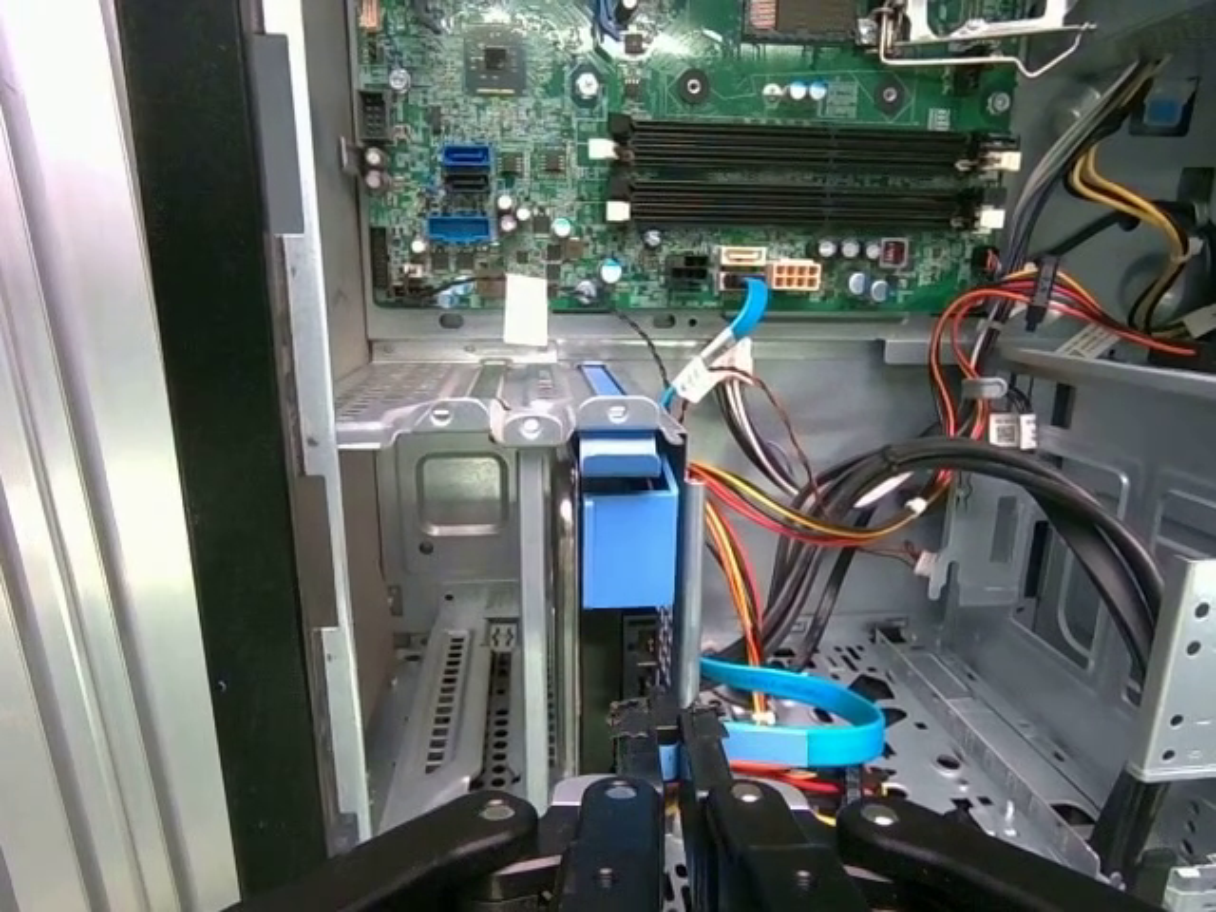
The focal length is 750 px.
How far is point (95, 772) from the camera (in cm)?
33.6
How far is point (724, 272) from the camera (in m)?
0.286
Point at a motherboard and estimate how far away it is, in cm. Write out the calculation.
Location: (631, 152)
Opposite edges: (361, 156), (1015, 156)
Span in pixels = 1015 - 361 = 654 px
True span ≈ 23.8 cm
Depth = focal length · true span / span in pixels = 750 · 23.8 / 654 = 27.3 cm
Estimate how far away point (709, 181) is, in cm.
28.0
